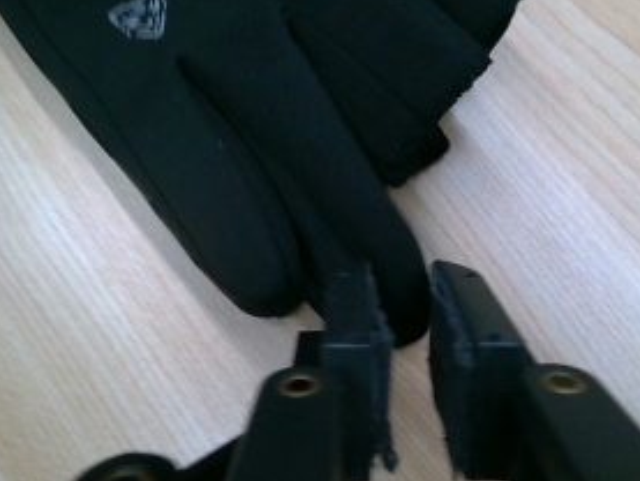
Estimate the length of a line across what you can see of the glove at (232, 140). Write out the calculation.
Real size ≈ 5.1 cm
Edge pixels: (154, 203), (315, 76)
Apparent size = √((315 - 154)² + (203 - 76)²) = 205 px
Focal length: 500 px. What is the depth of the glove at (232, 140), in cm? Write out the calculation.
Distance = focal length · real size / apparent size = 500 · 5.1 / 205 = 12.4 cm
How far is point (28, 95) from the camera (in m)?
0.149
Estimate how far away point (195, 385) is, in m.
0.131
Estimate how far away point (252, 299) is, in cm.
12.1
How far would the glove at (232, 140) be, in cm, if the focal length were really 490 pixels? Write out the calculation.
Distance = focal length · real size / apparent size = 490 · 5.1 / 205 = 12.2 cm
